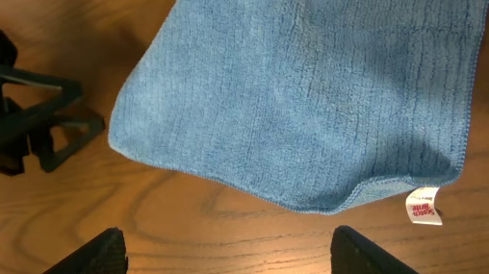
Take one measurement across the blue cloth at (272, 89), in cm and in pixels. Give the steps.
Physical size ≈ 28.3 cm
Endpoints: (122, 89), (471, 89)
Size in the image = 471 - 122 = 349 px
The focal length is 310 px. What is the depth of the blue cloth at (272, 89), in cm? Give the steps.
Distance from the camera = focal length * physical size / size in the image = 310 * 28.3 / 349 = 25.1 cm
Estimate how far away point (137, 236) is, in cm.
32.0
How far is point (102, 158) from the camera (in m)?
0.348
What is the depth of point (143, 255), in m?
0.315
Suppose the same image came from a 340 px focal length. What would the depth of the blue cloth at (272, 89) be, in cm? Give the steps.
Distance from the camera = focal length * physical size / size in the image = 340 * 28.3 / 349 = 27.6 cm
